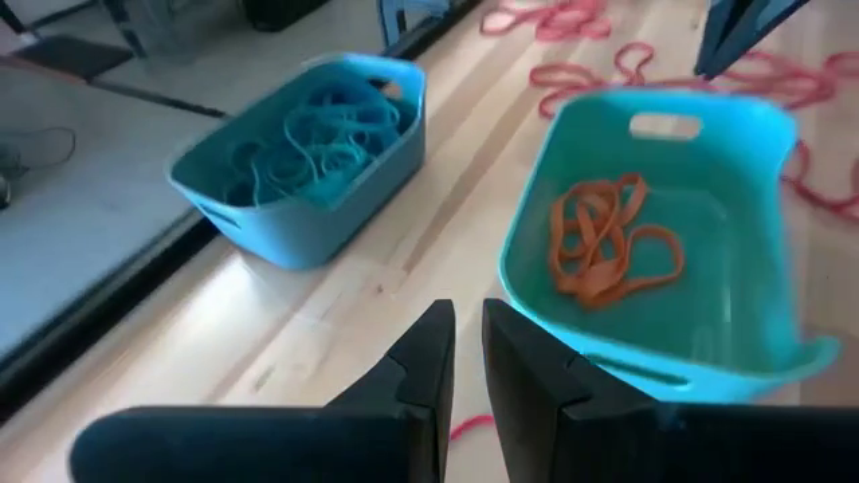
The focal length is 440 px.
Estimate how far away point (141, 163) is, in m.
2.091
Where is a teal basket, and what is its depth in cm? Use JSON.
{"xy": [293, 230], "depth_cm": 22.1}
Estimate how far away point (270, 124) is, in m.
0.290
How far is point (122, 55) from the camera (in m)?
3.010
